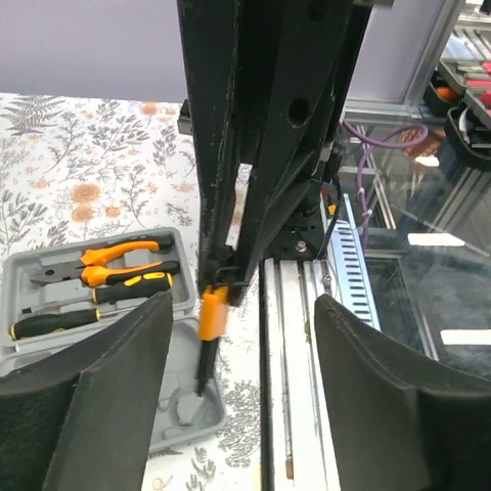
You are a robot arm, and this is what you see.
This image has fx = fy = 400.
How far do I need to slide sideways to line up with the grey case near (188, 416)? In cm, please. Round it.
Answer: I'd say 5 centimetres to the left.
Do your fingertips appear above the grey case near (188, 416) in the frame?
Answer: Yes.
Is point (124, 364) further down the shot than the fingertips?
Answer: Yes.
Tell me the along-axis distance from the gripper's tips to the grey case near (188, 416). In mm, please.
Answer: 35 millimetres more.
